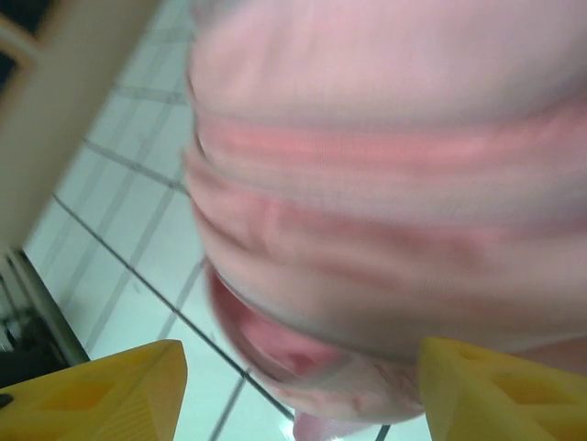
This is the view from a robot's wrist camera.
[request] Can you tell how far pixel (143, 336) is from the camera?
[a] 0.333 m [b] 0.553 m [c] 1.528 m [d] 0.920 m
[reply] a
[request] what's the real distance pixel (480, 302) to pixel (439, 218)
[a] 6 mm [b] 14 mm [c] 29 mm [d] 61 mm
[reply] c
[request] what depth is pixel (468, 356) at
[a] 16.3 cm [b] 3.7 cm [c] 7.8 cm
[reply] c
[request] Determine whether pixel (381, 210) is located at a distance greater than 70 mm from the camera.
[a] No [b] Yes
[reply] b
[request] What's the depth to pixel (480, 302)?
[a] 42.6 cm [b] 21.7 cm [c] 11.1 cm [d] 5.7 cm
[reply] c
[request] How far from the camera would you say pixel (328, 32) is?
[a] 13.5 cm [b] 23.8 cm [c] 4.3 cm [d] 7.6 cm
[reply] a
